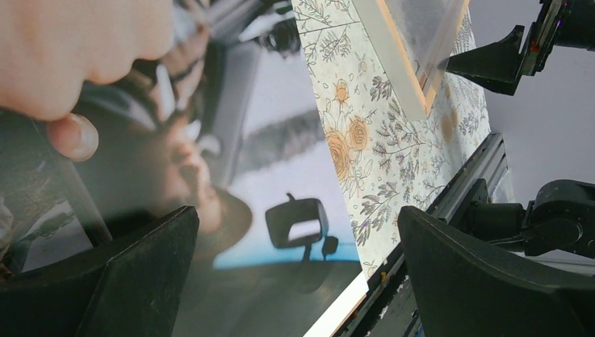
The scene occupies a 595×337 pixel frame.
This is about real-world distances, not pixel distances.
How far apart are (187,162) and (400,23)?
0.302m

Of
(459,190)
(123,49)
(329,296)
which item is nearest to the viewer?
(123,49)

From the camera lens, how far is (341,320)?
244mm

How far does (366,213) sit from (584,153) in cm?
58.3

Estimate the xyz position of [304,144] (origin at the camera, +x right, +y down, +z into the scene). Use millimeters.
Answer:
(5, -16, 233)

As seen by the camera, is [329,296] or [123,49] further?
[329,296]

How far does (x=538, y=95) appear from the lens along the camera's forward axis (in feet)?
2.076

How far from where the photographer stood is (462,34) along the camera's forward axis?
0.555m

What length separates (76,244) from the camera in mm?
133

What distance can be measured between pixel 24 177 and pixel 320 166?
16.3 cm

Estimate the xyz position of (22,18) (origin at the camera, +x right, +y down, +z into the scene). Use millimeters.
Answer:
(-100, -54, 126)

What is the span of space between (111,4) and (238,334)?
16.8cm

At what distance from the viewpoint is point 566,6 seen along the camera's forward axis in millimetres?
292

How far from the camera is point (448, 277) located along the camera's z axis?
100 mm

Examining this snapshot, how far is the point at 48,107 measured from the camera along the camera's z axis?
5.09 inches

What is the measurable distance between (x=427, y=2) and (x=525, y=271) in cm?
44.7

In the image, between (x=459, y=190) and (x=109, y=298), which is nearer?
(x=109, y=298)

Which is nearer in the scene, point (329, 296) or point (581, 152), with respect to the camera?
point (329, 296)

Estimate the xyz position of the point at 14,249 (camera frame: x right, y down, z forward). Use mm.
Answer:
(-97, 28, 120)

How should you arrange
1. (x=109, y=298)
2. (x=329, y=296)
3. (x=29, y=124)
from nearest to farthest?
1. (x=109, y=298)
2. (x=29, y=124)
3. (x=329, y=296)

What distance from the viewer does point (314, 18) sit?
0.260m

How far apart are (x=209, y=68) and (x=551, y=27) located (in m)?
0.312

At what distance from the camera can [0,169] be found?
4.66 inches
